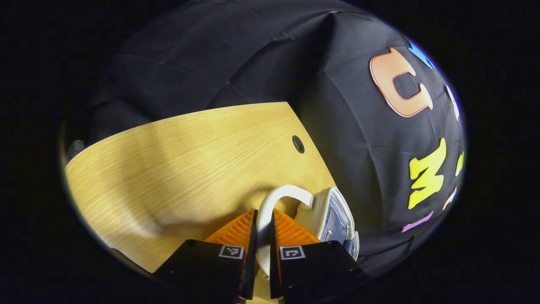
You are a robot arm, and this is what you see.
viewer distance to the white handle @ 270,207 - 11.8 cm.
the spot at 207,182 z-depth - 11.0 cm.
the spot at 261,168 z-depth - 17.7 cm.
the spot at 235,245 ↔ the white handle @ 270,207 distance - 6.0 cm.
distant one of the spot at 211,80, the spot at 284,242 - The spot at 211,80.
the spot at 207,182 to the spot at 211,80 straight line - 39.7 cm.
